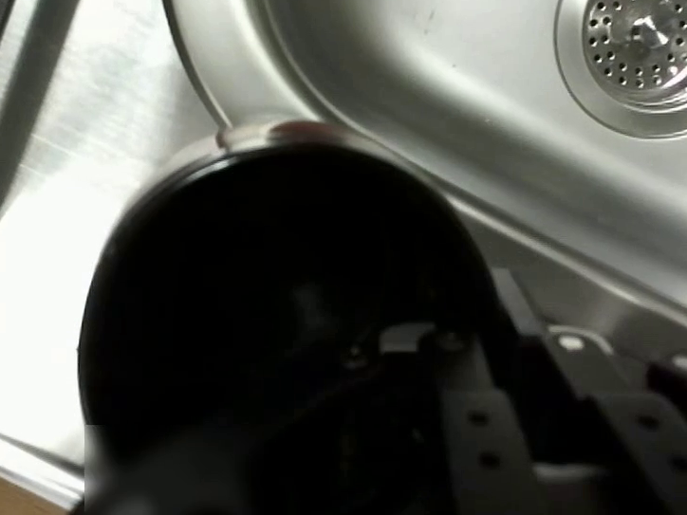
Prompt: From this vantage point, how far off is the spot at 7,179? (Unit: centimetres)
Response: 28.7 cm

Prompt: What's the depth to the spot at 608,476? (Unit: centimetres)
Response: 9.7 cm

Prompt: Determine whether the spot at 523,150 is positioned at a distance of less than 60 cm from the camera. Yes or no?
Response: yes

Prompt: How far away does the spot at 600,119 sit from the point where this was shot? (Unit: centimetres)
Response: 38.6 cm

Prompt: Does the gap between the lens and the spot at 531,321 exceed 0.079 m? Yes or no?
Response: yes

